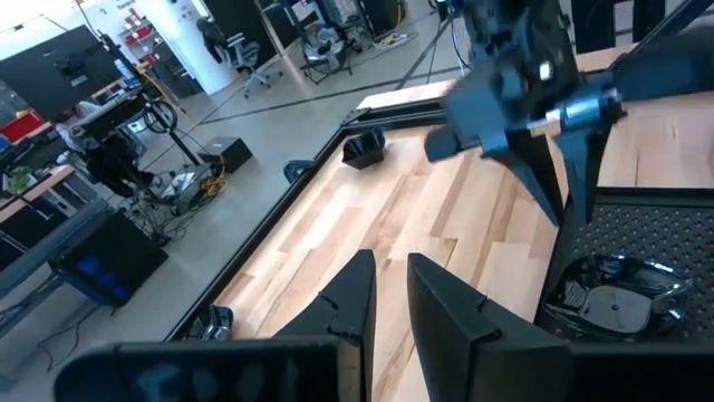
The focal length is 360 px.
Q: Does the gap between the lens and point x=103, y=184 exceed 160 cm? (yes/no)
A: yes
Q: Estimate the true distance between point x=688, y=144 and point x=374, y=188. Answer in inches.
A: Best guess: 16 in.
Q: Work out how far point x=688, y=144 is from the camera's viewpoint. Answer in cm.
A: 41 cm.
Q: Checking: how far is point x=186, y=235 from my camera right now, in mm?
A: I'd estimate 2783 mm.
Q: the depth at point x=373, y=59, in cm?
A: It's 390 cm away.
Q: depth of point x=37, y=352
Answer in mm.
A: Around 2449 mm.
